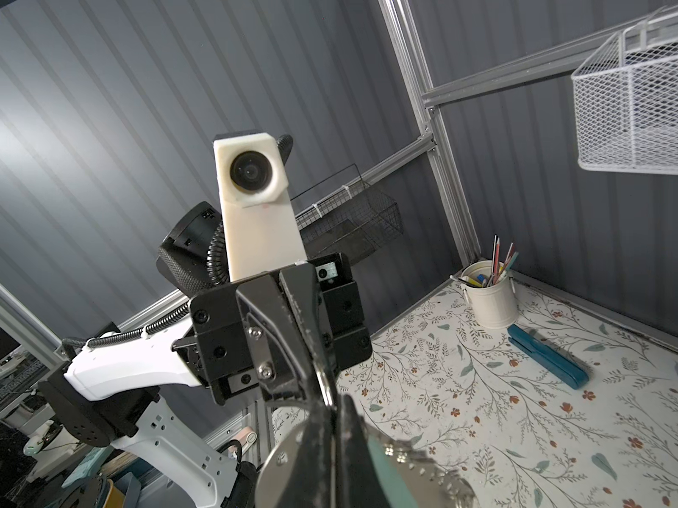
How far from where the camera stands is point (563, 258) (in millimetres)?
632

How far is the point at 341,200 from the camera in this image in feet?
2.368

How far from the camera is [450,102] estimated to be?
0.680 m

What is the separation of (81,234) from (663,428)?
41.06 inches

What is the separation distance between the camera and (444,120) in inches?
28.85

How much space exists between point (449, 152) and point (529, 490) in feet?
2.228

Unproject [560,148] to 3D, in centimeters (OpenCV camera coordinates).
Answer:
(39.5, -17.7, 50.9)

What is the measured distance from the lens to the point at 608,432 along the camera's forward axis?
0.434m

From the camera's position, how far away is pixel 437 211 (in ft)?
2.794

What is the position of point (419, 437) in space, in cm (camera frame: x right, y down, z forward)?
(15.3, 32.6, 55.1)

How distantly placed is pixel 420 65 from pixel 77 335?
0.992 m

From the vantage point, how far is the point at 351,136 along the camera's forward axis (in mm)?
704

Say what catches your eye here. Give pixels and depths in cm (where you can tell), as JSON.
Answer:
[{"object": "keys", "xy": [416, 473]}, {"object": "teal oblong case", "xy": [547, 356], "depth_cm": 52.6}]

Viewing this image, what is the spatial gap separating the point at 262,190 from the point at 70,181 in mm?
638

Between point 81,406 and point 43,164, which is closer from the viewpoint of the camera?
point 81,406

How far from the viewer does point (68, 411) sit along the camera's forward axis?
0.346 m

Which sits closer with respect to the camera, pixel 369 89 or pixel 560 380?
pixel 560 380

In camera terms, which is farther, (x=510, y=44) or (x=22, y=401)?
(x=22, y=401)
